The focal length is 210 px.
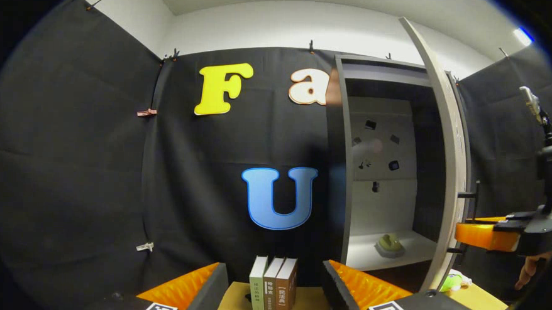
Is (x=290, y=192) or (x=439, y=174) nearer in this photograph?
(x=439, y=174)

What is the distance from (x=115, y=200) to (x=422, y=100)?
4.224 feet

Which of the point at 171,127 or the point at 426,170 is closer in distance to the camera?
the point at 426,170

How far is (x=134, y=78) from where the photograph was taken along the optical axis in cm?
70.0

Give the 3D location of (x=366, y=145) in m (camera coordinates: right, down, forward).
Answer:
(0.366, -0.047, 0.759)

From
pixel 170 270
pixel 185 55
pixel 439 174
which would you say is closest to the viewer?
pixel 439 174

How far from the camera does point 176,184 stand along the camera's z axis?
2.707ft

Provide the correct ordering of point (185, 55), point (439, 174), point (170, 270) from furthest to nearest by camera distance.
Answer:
point (185, 55), point (170, 270), point (439, 174)

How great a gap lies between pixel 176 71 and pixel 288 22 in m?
0.774

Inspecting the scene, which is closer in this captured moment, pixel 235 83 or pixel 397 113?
pixel 397 113

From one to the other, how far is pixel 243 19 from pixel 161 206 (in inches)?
53.86

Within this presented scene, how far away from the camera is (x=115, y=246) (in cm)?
50.3

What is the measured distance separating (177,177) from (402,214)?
3.262ft

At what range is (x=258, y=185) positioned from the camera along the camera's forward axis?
87.0 centimetres

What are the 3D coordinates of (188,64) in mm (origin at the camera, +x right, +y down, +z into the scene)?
(-478, -585, 942)

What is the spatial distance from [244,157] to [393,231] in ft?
2.472

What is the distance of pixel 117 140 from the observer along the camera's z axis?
0.624 metres

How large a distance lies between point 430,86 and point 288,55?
0.750m

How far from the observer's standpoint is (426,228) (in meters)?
0.551

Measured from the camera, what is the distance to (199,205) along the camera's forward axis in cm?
81.8

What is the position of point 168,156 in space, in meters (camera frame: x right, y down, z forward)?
(-0.496, 0.000, 0.832)

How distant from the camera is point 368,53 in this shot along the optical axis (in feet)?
3.136

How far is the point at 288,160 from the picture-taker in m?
0.886
